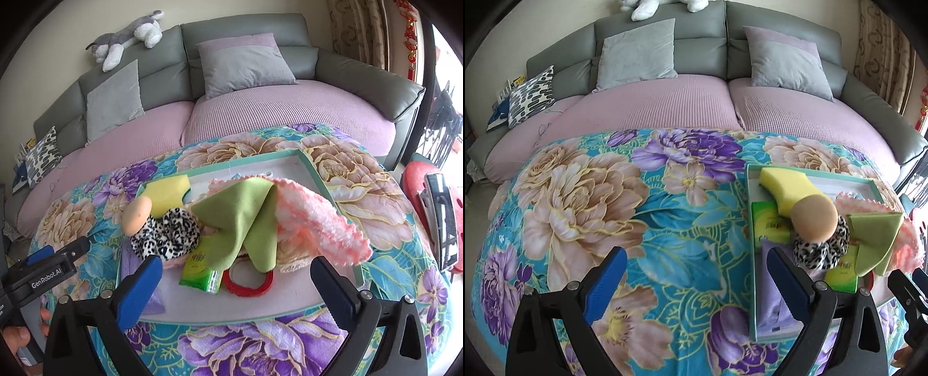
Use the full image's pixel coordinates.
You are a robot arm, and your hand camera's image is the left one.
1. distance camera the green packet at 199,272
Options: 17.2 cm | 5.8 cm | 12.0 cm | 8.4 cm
17.2 cm
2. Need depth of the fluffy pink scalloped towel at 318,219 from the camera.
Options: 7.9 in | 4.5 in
4.5 in
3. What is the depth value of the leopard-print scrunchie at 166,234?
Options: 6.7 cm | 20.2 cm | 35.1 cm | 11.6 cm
20.2 cm
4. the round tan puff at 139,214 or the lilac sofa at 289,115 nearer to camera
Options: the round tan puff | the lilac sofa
the round tan puff
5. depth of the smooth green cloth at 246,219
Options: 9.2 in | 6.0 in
6.0 in
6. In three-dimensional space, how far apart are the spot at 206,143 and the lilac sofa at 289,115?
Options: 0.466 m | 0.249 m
0.249 m
